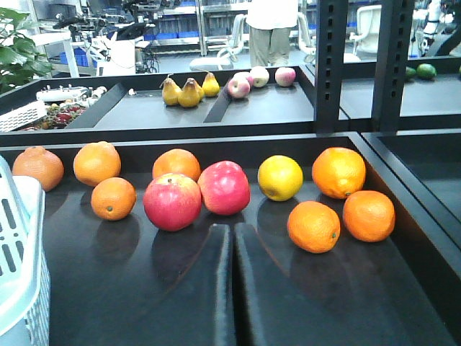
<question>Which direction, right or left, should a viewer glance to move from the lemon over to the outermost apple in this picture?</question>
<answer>left</answer>
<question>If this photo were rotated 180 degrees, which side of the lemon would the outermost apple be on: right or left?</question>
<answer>right</answer>
